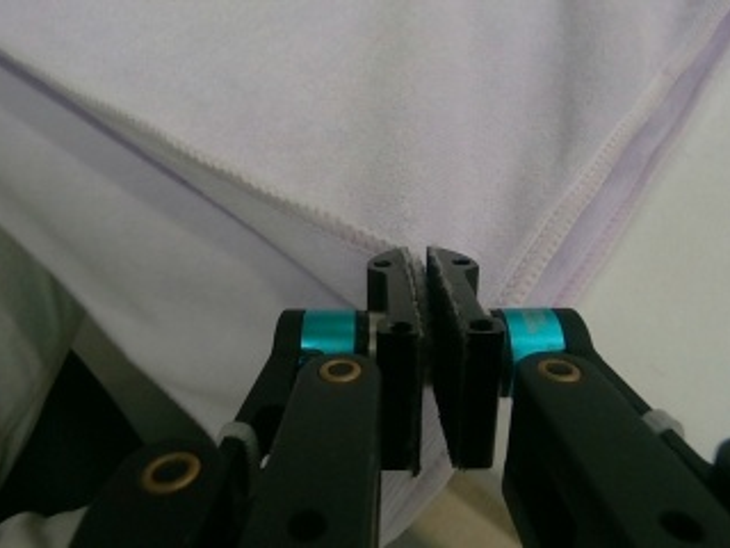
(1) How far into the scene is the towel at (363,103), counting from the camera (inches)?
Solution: Depth: 6.5in.
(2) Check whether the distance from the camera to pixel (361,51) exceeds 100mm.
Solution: yes
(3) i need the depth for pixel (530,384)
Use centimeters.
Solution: I'd say 6.6cm.
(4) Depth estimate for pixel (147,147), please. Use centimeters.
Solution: It's roughly 16.1cm from the lens.
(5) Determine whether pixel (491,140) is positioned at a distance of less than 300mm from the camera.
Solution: yes
